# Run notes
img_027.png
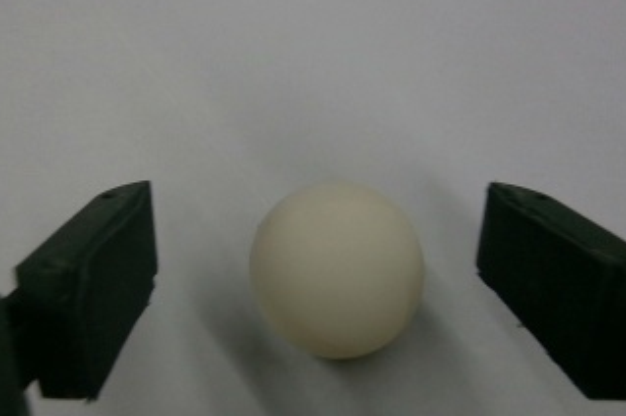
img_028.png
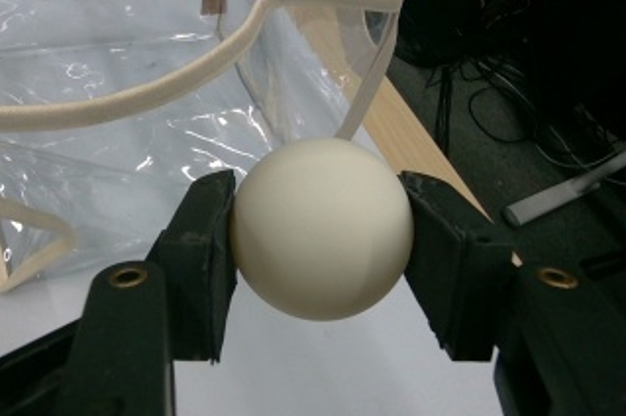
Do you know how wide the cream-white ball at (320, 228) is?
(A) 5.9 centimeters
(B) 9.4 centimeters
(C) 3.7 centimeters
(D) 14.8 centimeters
C
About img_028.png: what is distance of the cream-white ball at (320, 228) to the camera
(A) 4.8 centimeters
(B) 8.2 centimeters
B
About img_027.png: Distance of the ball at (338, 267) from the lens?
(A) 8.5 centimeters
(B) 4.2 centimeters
A
